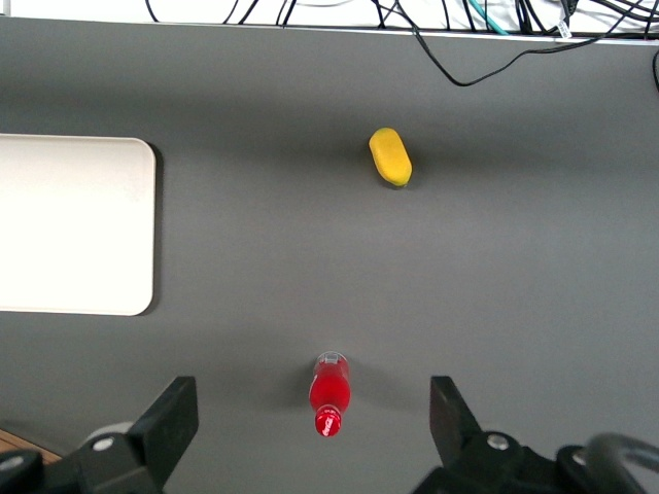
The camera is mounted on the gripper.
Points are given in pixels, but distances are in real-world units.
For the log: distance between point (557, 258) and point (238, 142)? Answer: Approximately 516 mm.
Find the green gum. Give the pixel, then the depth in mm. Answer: I can't spot any green gum.
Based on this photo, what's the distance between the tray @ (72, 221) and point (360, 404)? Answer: Approximately 522 mm.
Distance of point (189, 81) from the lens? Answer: Approximately 595 mm.
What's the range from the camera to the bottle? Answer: Approximately 469 mm.
